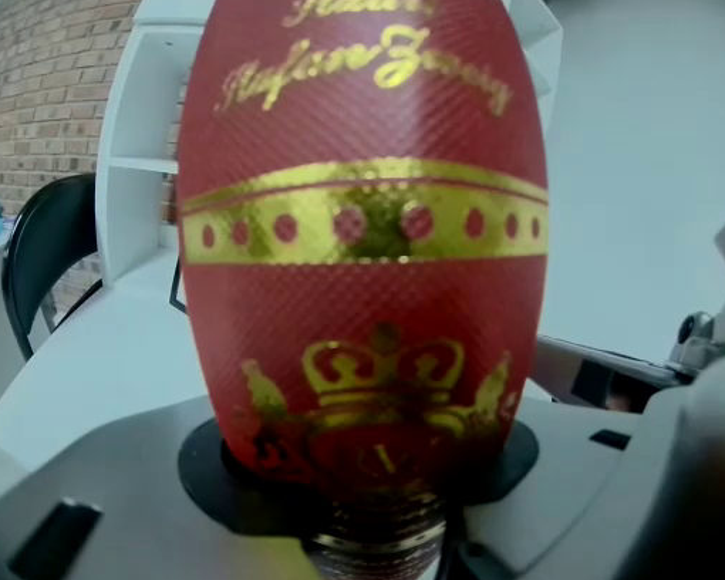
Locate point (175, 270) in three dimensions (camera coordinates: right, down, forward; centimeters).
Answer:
(-35.8, -3.0, 33.2)

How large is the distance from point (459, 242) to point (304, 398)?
2.42 inches

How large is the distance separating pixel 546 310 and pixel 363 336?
0.987 meters

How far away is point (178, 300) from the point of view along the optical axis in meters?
0.332

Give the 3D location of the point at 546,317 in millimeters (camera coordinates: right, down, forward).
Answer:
(731, 125, 710)

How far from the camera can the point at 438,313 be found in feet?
0.177

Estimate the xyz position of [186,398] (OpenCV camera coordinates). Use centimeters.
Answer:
(-22.3, 14.6, 21.6)

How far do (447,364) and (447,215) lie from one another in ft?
0.134

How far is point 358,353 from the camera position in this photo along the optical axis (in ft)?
0.182

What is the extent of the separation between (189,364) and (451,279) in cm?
36.6

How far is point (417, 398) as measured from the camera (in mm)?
60

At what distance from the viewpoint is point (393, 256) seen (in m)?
0.049

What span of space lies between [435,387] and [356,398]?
2.3cm

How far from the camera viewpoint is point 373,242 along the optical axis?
0.159ft

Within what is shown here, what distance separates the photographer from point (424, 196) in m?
0.046

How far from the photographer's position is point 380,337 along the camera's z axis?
0.054 metres

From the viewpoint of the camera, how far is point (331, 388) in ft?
0.192
